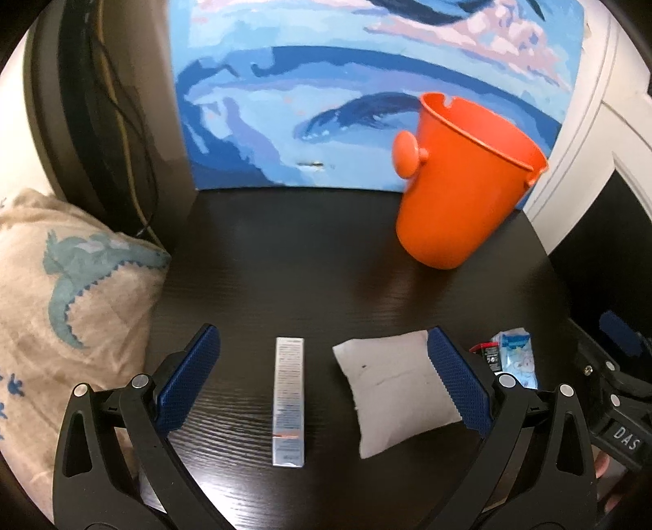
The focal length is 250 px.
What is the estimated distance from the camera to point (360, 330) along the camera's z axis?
200 mm

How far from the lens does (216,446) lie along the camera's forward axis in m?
0.14

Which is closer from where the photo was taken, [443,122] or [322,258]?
[443,122]

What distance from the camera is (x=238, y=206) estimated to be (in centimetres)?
27.4

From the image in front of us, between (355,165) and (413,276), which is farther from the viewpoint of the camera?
(355,165)

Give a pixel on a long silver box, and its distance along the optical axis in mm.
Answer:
[289,400], 148 mm

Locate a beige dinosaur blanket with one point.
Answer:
[69,293]

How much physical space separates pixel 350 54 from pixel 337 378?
0.28 meters

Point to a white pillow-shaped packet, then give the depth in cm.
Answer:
(397, 391), 12.5 cm

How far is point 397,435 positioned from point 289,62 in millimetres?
299

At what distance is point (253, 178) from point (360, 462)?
0.30 metres

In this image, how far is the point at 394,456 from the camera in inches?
5.53

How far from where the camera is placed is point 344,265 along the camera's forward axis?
23.6 centimetres

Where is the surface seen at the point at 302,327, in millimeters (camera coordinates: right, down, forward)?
(-18, 53, 199)

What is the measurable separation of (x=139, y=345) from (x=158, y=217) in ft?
0.79

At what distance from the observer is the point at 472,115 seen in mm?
186

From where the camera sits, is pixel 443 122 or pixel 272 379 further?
pixel 272 379

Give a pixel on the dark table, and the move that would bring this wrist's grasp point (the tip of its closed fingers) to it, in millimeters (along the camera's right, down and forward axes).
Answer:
(285,265), offset (-37, -31, 101)

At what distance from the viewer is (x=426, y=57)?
169mm

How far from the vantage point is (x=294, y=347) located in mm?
170

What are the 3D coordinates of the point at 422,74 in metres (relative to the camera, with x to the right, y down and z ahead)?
(0.098, -0.186, 0.184)

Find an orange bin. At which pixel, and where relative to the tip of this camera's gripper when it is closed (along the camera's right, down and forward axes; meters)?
[461, 195], offset (0.100, -0.083, 0.029)
